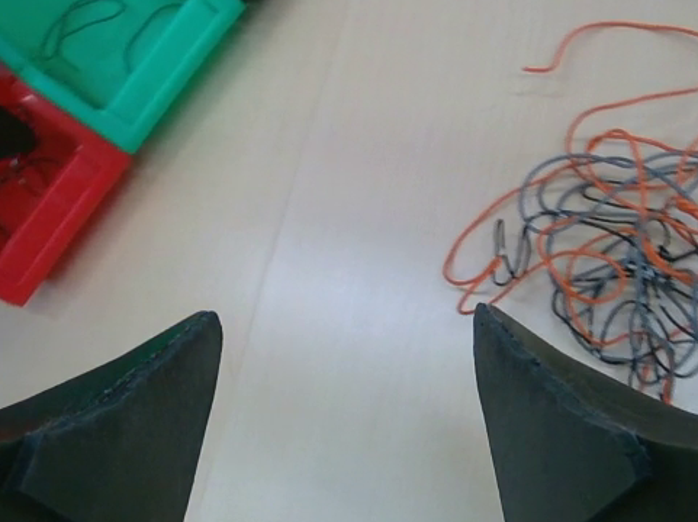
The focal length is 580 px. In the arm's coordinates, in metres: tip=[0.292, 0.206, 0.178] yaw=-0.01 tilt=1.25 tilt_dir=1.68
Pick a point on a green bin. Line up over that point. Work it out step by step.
Green bin: pixel (89, 6)
Spot straight below the gripper: (462, 387)
Gap right in the image ≈ -0.270 m
Gap up in the image ≈ 0.304 m
Image right, in the arm's axes = (cos(yaw), sin(yaw)) = (cos(-0.01), sin(-0.01)) = (1.000, -0.010)
Image up, in the arm's axes = (-sin(yaw), cos(yaw)) = (0.010, 1.000)
Move = gap right × image right + gap up × image up = -0.270 × (1.000, -0.010) + 0.304 × (0.010, 1.000) = (-0.267, 0.307) m
Target = tip + move = (0.292, 0.206) + (-0.267, 0.307) = (0.025, 0.513) m
Distance to move = √((-0.267)² + 0.307²) = 0.407 m
Already lined up (within 0.02 m)? 0.407 ≥ 0.02, so no
